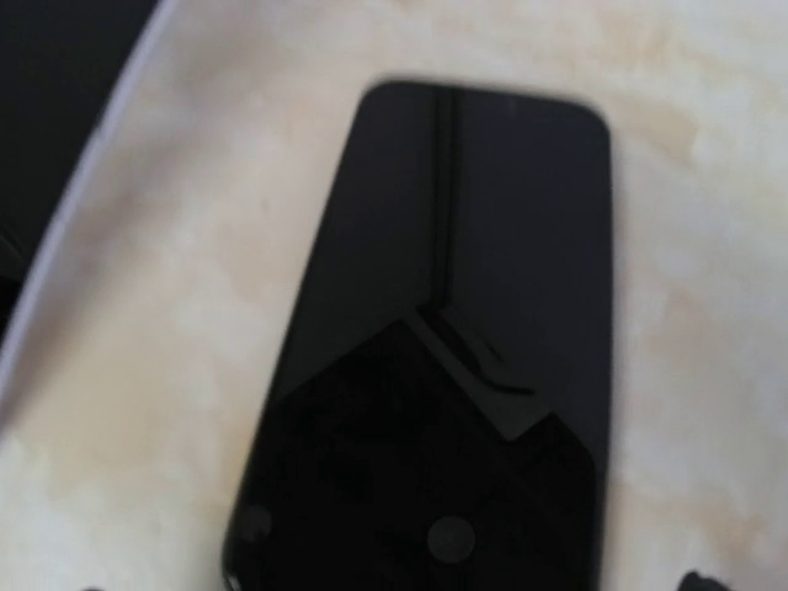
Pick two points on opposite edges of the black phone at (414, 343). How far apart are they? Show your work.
Physical size ≈ 7.1 cm
Edge pixels: (287, 333), (611, 359)
Apparent size = sqrt((611 - 287)^2 + (359 - 333)^2) = 325 px
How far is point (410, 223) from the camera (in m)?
0.152
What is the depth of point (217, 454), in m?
0.130
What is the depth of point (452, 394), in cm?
12.9
